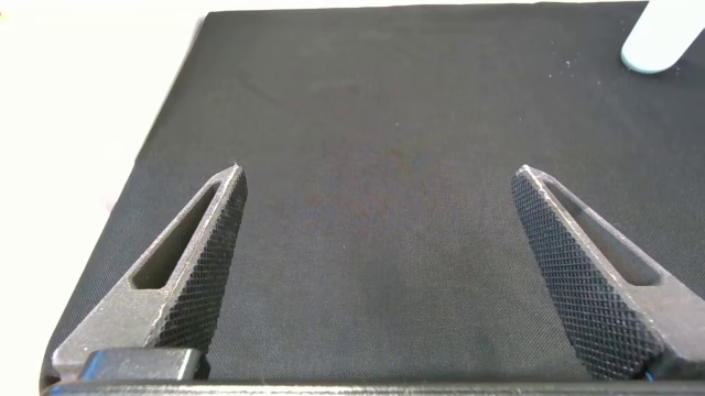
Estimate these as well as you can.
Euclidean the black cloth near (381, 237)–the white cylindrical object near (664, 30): 17.6 inches
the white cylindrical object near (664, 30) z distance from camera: 17.2 inches
